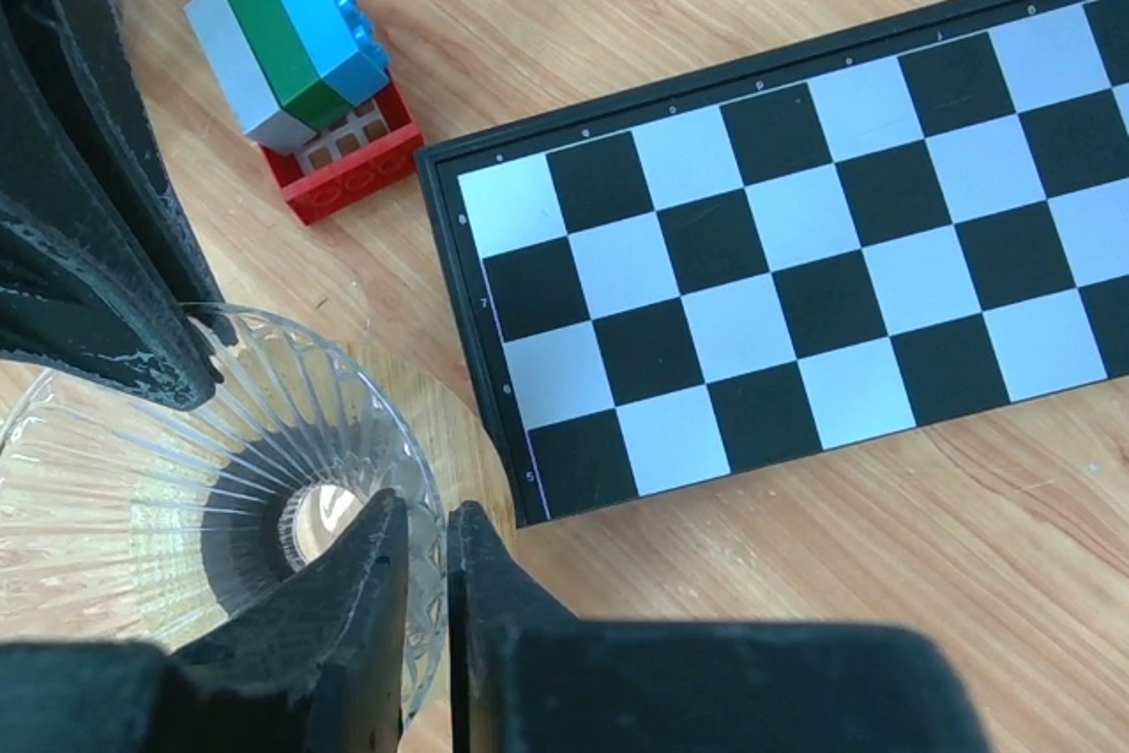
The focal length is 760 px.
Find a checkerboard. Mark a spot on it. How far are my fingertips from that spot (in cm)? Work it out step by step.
Where the fingertips would meet: pixel (428, 511), depth ≈ 14.9 cm
Checkerboard: pixel (827, 246), depth ≈ 29.2 cm
Ahead = object depth − fingertip depth = 29.2 − 14.9 = 14.3 cm
Right of the fingertips ≈ 14.9 cm
Down from the fingertips ≈ -8.5 cm
Straight-line distance = √(ahead² + right² + down²) = √(14.3² + 14.9² + (-8.5)²) = 22.3 cm
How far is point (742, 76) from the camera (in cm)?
30.0
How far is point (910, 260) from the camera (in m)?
0.288
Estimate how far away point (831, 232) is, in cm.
29.2
